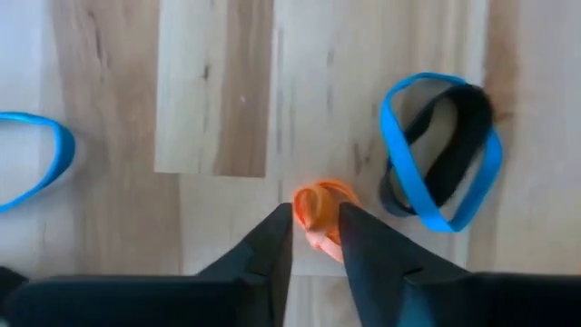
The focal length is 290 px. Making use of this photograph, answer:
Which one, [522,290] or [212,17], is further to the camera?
[212,17]

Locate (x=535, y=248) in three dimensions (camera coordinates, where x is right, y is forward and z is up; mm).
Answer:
(105, 126, -36)

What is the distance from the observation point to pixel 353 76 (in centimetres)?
11.8

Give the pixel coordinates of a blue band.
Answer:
(36, 156)

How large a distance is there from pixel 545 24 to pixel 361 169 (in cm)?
9.8

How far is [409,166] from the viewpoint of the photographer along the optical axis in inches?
3.84

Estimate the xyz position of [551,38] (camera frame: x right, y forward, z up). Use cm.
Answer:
(10.8, 12.2, 5.3)

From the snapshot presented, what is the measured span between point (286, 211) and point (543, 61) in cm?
12.5

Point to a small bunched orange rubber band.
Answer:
[317,204]

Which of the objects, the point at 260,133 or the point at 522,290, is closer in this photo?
the point at 522,290

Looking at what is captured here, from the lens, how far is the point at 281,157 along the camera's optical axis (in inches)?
4.64

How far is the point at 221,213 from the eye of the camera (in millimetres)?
117

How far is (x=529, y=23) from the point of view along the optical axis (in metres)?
0.121

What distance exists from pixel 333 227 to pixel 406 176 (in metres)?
0.032

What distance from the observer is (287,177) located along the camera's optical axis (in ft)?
0.388

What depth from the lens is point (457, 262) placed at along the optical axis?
0.407 feet

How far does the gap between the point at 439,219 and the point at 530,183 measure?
0.059 metres

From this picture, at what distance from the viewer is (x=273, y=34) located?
11.5cm
